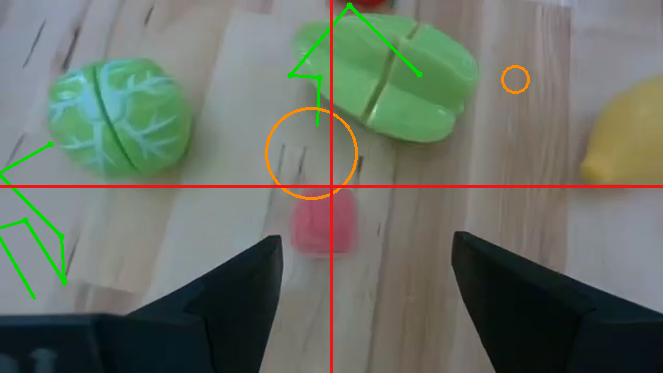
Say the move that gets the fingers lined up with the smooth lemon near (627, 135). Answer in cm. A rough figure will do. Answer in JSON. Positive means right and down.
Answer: {"right_cm": 10, "down_cm": -3}
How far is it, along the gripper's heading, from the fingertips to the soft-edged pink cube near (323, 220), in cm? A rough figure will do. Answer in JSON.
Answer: {"result_cm": 2}
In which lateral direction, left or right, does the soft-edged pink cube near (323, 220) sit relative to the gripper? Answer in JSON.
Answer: {"result": "left"}
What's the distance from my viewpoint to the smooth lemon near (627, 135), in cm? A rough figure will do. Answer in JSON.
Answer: {"result_cm": 12}
